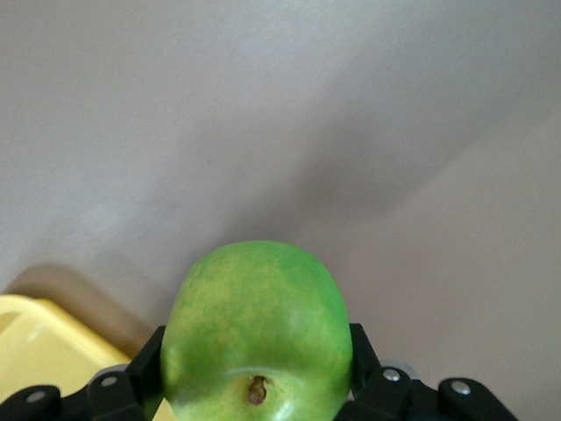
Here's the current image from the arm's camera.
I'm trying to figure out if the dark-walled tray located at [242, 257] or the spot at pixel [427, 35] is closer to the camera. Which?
I can't spot any dark-walled tray.
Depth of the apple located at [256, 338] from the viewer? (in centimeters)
About 11.5 cm from the camera.
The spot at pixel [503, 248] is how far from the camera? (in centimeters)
27.4 cm.
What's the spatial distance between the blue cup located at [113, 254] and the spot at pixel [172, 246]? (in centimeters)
This image doesn't seem to have a blue cup in it.
